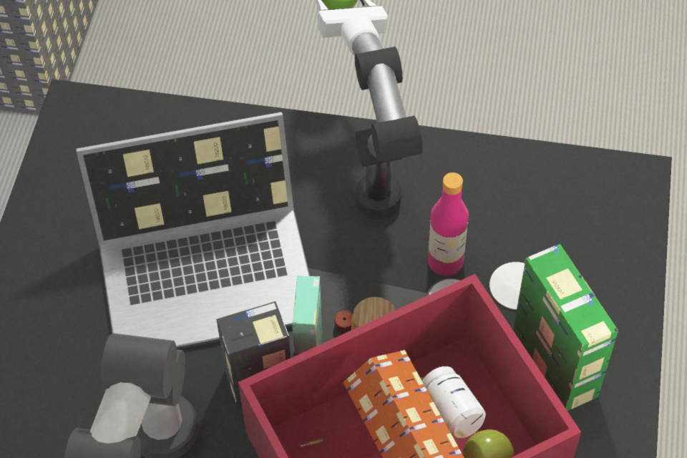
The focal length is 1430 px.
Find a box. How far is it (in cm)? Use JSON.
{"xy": [307, 314], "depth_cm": 214.9}
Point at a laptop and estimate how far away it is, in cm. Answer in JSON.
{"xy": [195, 227], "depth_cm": 243.0}
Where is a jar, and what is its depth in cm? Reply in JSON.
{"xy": [454, 402], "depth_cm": 208.5}
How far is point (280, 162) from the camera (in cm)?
237.5
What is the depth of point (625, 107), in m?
3.602
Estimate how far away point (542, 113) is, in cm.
359.5
